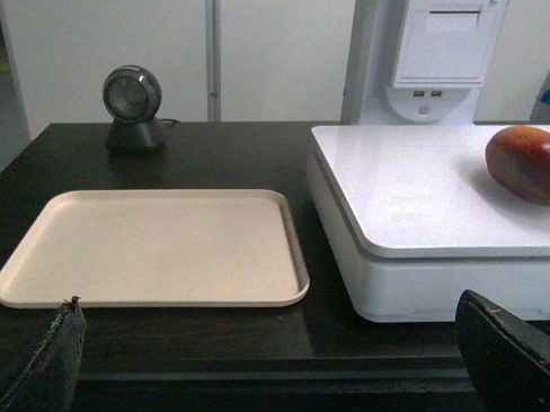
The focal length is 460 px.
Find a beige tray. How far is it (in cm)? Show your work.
Location: (134, 247)
Endpoints: (15, 249), (298, 247)
Apparent span = √((298 - 15)² + (249 - 247)²) = 283 px
Actual span ≈ 30.1 cm
Distance from the camera = focal length × actual span / apparent span = 460 × 30.1 / 283 = 48.9 cm
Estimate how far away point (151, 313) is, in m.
0.411
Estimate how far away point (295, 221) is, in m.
0.544
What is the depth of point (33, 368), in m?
0.078
